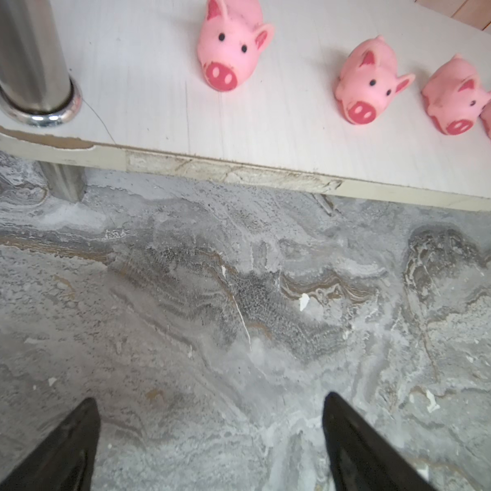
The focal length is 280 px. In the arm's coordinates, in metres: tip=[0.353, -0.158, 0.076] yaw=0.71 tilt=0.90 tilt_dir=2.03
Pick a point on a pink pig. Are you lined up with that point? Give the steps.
Pink pig: at (236, 36)
Spot straight below the gripper: (177, 394)
Gap right in the image ~ 0.003 m
Gap up in the image ~ 0.141 m
Image right, in the arm's axes = (cos(yaw), sin(yaw)) = (cos(0.71), sin(0.71)) = (0.758, 0.652)
Image up, in the arm's axes = (-sin(yaw), cos(yaw)) = (-0.652, 0.758)
Move = gap right * image right + gap up * image up = 0.003 * (0.758, 0.652) + 0.141 * (-0.652, 0.758) = (-0.090, 0.109) m
Goal = tip + move = (0.353, -0.158) + (-0.090, 0.109) = (0.263, -0.049) m
Distance to move = sqrt((-0.090)**2 + 0.109**2) = 0.141 m
Lined up (within 0.02 m)? 0.141 >= 0.02, so no
